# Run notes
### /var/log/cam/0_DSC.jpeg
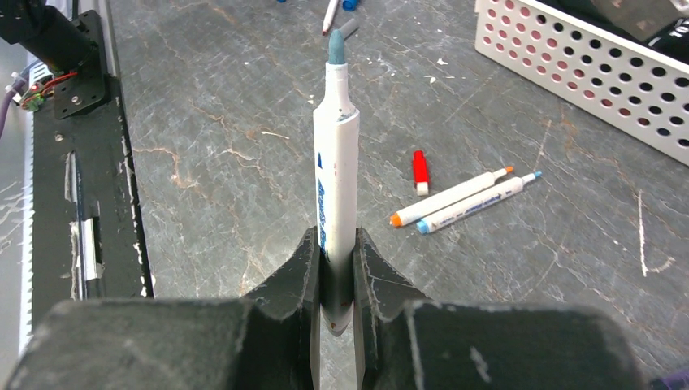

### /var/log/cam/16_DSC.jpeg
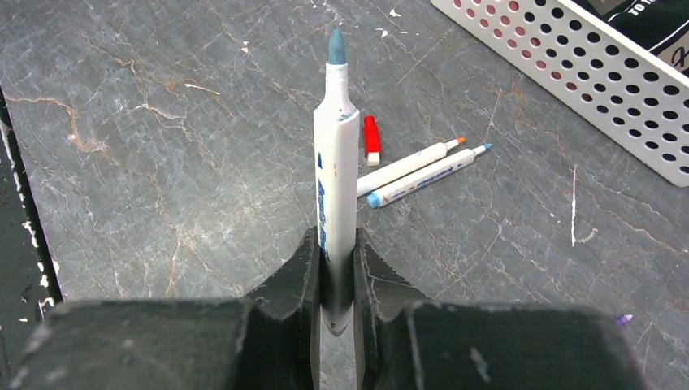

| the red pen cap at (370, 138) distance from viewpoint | 28.2 centimeters |
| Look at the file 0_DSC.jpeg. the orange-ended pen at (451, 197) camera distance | 29.3 centimeters |
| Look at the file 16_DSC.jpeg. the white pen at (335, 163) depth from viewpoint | 9.7 centimeters |
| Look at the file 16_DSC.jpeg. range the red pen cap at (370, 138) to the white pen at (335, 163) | 19.0 centimeters |
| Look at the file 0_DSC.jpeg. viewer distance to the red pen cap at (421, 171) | 30.3 centimeters |
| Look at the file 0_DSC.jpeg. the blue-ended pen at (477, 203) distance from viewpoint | 28.6 centimeters |
